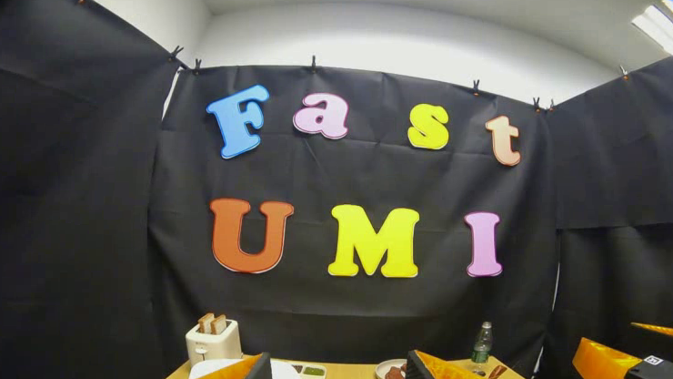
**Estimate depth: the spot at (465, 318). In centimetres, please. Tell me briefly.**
Somewhere near 92.6 centimeters.

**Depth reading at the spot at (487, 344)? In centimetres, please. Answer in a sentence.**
The spot at (487, 344) sits about 69.2 centimeters away.

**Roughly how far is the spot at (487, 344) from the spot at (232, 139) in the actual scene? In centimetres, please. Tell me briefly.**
Approximately 125.9 centimeters.

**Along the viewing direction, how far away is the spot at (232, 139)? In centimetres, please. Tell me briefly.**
Depth: 112.3 centimeters.

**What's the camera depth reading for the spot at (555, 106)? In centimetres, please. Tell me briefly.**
Somewhere near 103.6 centimeters.

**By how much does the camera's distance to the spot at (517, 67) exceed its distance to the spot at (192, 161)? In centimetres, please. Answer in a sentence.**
I'd say 19.6 centimeters.

